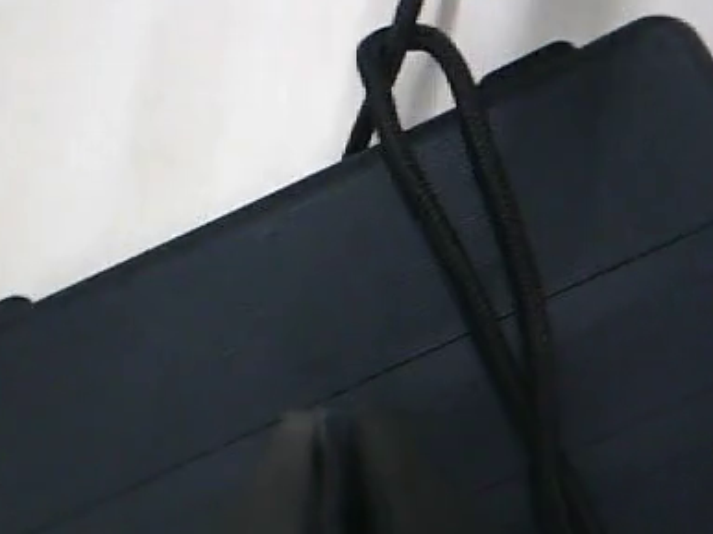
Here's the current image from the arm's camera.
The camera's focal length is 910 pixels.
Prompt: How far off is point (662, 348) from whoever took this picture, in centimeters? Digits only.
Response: 23.4

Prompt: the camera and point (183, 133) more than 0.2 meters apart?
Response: Yes.

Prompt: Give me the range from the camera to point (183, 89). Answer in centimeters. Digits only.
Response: 31.7

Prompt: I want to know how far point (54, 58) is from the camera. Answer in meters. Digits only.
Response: 0.323

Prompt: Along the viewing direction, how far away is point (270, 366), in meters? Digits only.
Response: 0.244

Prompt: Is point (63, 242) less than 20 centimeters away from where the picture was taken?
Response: No.

